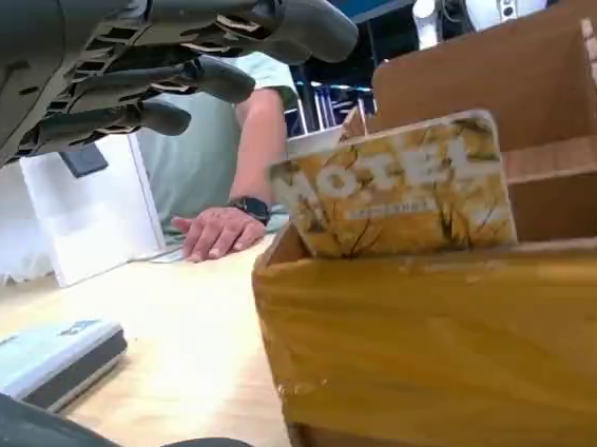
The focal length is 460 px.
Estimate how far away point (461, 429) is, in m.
0.120
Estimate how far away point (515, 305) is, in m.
0.103
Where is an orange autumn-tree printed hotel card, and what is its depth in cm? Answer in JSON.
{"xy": [398, 194], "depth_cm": 11.0}
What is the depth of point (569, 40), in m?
0.217
